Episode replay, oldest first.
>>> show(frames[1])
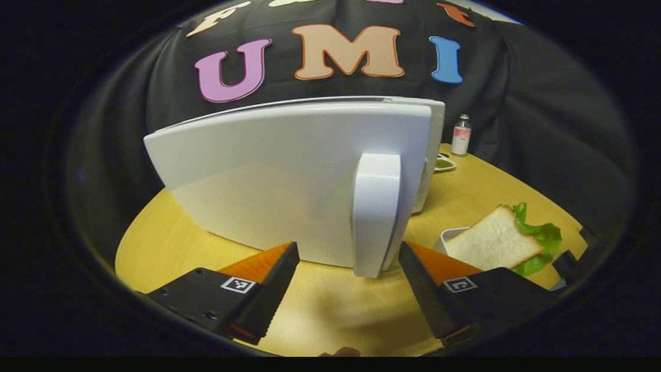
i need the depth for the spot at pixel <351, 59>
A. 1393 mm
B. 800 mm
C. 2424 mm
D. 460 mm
D
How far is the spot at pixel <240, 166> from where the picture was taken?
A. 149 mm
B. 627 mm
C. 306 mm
A
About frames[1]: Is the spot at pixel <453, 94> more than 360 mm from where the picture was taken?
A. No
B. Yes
B
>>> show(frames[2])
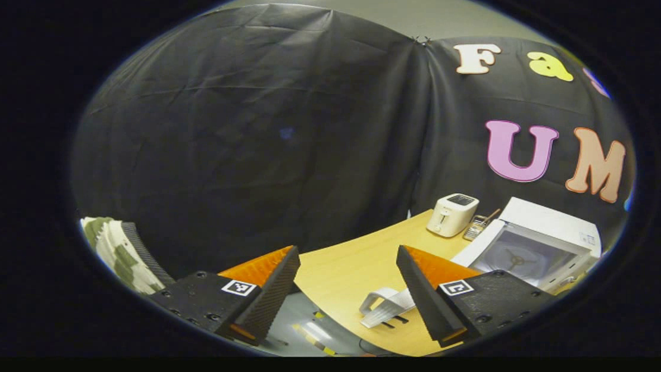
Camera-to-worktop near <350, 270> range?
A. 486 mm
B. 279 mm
A
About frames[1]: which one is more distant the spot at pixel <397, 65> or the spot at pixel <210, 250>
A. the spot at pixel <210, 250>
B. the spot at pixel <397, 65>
B
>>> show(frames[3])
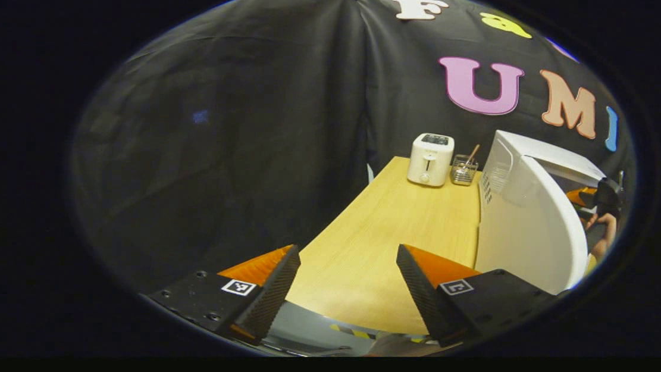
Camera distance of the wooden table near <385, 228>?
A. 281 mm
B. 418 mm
B
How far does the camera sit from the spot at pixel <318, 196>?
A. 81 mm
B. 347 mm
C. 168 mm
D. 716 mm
D
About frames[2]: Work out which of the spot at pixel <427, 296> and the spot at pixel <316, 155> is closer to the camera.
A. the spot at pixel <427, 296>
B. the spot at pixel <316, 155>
A
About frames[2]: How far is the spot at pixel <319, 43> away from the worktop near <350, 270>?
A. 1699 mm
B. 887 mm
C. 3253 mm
B
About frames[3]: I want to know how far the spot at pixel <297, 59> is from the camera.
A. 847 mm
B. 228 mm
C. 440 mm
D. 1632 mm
C
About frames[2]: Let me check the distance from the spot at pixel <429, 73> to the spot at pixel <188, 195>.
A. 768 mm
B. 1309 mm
B
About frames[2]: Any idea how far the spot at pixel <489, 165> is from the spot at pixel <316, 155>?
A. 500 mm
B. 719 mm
B
